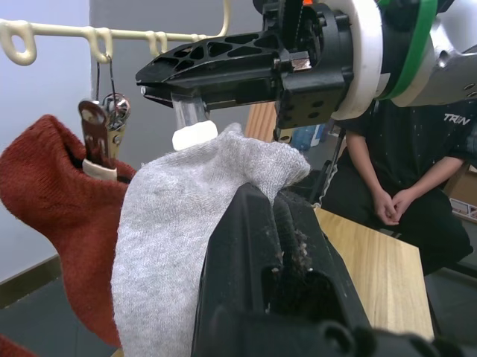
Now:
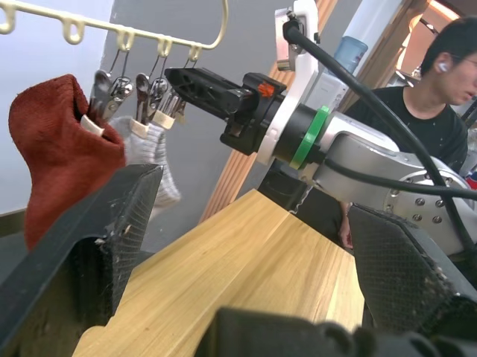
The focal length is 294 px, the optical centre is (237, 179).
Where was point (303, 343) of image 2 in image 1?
on the gripper
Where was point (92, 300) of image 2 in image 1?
on the gripper
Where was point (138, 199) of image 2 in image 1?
on the gripper
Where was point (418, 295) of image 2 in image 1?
on the gripper
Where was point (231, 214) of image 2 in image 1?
hidden
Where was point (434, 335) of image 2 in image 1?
on the gripper
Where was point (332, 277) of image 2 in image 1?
[382, 268]
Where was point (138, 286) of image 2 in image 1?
hidden
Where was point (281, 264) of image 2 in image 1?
hidden
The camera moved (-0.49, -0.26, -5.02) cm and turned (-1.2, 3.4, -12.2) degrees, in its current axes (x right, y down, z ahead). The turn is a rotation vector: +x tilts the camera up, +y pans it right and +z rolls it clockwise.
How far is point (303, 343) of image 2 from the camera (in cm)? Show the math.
In image 1: it moves with the camera, so can't triangulate
Depth: about 3.9 cm
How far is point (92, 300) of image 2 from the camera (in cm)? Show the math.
In image 1: it moves with the camera, so can't triangulate
Depth: about 6.4 cm
